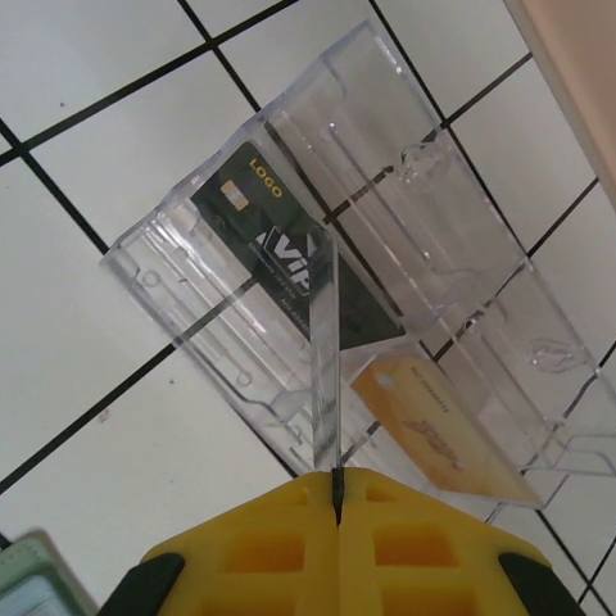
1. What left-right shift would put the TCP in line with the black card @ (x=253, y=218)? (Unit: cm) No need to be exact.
left 3
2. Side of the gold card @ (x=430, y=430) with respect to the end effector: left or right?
right
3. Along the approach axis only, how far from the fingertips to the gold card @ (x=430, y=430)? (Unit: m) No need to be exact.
0.10
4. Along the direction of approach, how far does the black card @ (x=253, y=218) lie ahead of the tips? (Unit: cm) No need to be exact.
12
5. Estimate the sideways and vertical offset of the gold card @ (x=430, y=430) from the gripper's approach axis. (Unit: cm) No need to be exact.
right 4, then down 7
